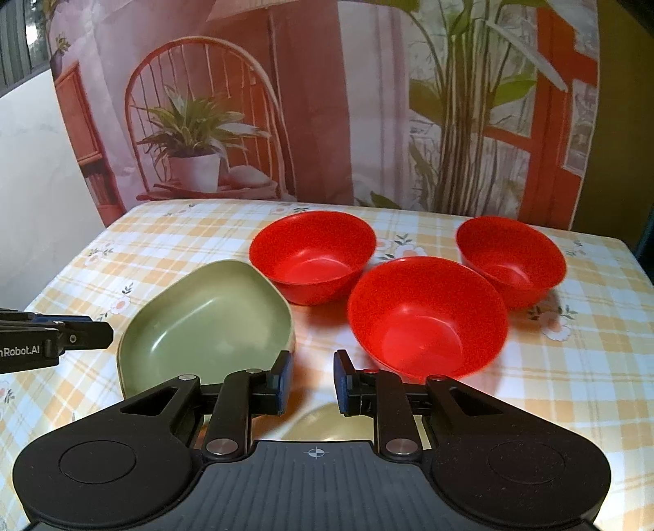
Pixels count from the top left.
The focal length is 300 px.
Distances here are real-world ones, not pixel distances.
What's the spatial distance between the spot at x=192, y=205 and the spot at x=496, y=105? Use a full sentence.
Measured point to point, the spot at x=192, y=205 and the spot at x=496, y=105 are 0.537 m apart.

The spot at x=361, y=161 and the spot at x=496, y=105: which is further from the camera? Use a full sentence.
Of the spot at x=361, y=161 and the spot at x=496, y=105, the one sitting further away is the spot at x=361, y=161.

Which one's further back, the spot at x=197, y=128 or the spot at x=535, y=166? Use a full sentence.
Looking at the spot at x=197, y=128 and the spot at x=535, y=166, the one further back is the spot at x=197, y=128.

Find the distance between the spot at x=259, y=291 and the camera. Use a full sentence.
Seen from the camera, the spot at x=259, y=291 lies at a depth of 0.259 m.

Distance between the spot at x=294, y=130 and the spot at x=535, y=166 please
Use a full sentence.
The real-world distance between the spot at x=294, y=130 and the spot at x=535, y=166 is approximately 0.404 m.

